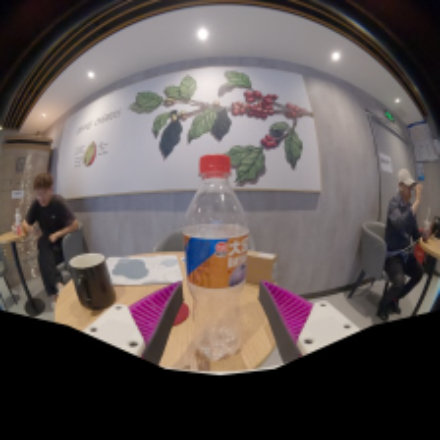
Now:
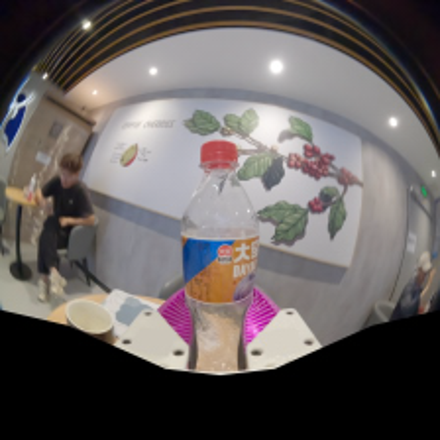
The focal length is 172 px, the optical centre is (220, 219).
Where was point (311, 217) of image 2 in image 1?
[267, 153]
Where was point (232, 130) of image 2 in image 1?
[174, 99]
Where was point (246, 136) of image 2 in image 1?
[188, 100]
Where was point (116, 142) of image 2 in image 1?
[75, 148]
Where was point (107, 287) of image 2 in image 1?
hidden
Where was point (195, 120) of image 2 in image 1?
[139, 102]
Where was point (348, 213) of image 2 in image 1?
[304, 142]
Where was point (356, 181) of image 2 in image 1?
[305, 113]
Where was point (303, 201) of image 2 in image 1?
[255, 141]
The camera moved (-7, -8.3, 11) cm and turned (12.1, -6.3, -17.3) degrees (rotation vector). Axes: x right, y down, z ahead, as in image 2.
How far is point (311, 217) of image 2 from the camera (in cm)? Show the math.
Same point in image 1: (267, 153)
Lens distortion: too large to triangulate
Estimated depth ≈ 111.8 cm
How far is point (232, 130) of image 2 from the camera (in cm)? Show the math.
Same point in image 1: (174, 99)
Lens distortion: too large to triangulate
Estimated depth ≈ 128.4 cm
